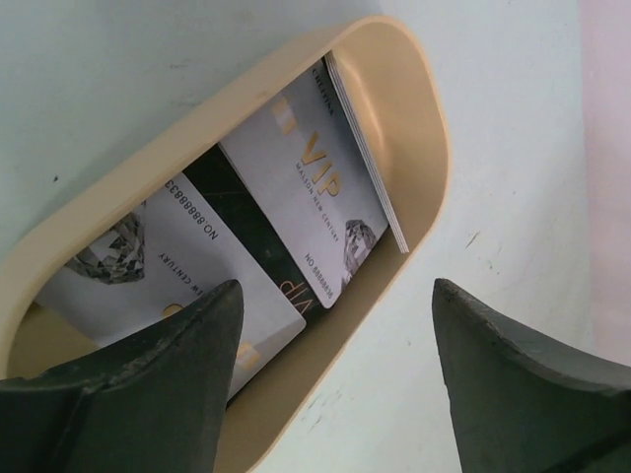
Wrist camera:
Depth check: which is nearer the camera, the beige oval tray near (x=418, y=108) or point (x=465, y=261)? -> the beige oval tray near (x=418, y=108)
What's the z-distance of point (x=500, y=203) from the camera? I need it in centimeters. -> 35.0 centimeters
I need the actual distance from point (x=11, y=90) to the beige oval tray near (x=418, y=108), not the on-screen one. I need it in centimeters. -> 15.0 centimeters
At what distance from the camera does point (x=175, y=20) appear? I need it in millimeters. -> 149 millimeters
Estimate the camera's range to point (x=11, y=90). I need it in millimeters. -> 123 millimeters
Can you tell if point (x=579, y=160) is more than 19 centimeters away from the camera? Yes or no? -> yes
